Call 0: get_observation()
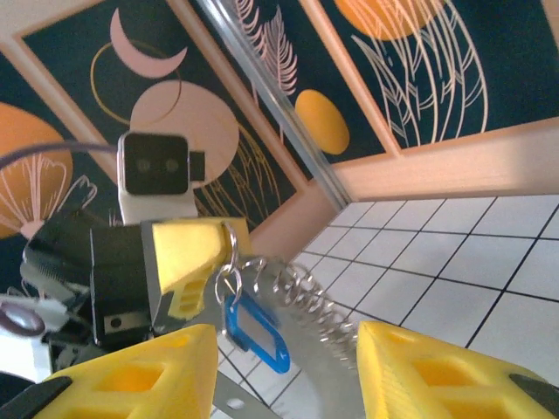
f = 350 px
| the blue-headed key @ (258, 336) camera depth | 144 mm |
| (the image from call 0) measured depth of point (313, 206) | 963 mm |
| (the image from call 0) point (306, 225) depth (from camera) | 953 mm |
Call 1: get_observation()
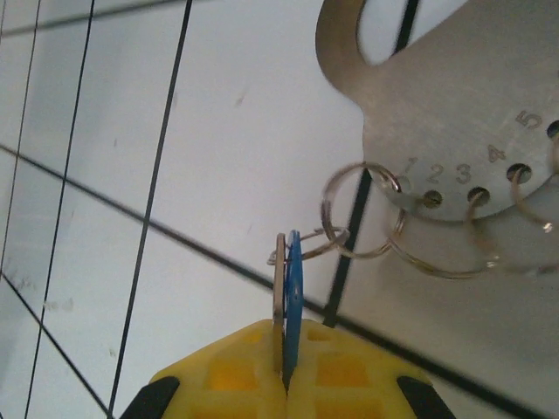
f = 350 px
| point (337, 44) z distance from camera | 101 mm |
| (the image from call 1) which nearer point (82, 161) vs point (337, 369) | Point (337, 369) |
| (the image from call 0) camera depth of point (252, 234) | 885 mm |
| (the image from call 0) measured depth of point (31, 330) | 288 mm |
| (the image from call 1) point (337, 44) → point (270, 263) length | 69 mm |
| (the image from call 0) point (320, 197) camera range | 976 mm |
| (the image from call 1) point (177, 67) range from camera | 150 mm |
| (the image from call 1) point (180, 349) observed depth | 138 mm |
